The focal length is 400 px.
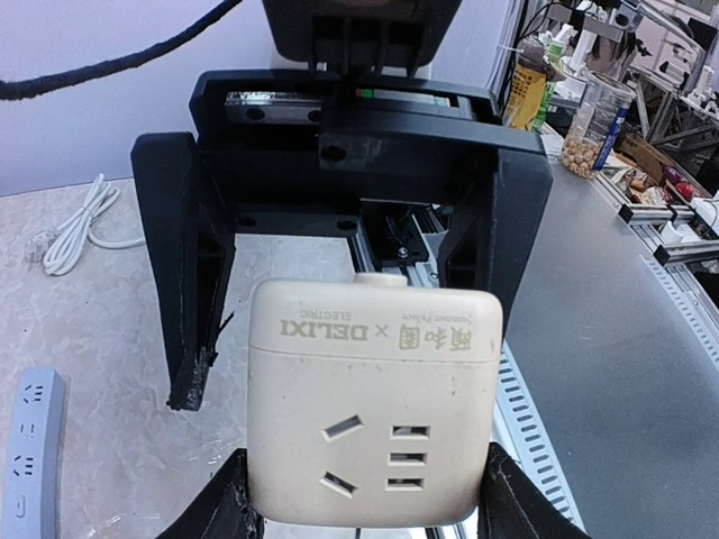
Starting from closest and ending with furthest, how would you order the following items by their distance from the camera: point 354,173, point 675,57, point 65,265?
point 354,173 < point 65,265 < point 675,57

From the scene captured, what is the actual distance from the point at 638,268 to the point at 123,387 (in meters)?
0.707

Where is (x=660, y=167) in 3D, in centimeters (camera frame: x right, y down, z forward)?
(240.1, -82.0, 248.3)

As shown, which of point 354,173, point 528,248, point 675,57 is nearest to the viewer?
point 528,248

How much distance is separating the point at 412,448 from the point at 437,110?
89 mm

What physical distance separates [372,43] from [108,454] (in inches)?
14.06

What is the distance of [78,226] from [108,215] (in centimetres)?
6.1

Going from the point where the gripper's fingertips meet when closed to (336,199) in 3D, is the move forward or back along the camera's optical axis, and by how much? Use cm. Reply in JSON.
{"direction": "forward", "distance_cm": 4.6}

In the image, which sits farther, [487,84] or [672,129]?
[672,129]

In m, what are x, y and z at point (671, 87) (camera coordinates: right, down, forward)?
(2.714, -1.600, 2.459)

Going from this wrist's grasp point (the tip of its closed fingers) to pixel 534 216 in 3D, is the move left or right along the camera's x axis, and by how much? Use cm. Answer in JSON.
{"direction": "right", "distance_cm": 4.7}

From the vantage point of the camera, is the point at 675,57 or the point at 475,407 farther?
the point at 675,57

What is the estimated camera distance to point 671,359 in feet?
1.323

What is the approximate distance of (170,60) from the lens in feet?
1.623

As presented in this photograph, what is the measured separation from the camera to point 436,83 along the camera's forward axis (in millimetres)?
112

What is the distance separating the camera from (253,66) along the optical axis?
0.537 m

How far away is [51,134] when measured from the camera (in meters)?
0.512

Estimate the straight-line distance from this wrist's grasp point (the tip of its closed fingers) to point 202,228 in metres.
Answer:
0.084

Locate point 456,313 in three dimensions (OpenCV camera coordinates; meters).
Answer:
(0.020, 0.009, 0.080)

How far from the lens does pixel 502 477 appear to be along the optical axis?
0.246ft

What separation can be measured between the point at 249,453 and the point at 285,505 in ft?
0.047

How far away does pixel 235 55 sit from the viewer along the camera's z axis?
517 millimetres

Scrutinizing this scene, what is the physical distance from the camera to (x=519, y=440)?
0.322m

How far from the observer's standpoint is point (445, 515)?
78 mm

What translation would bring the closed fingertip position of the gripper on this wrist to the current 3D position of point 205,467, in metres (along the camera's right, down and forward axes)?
(-0.128, 0.110, 0.184)

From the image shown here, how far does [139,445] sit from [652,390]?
1.779 feet

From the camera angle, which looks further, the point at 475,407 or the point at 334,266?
the point at 334,266
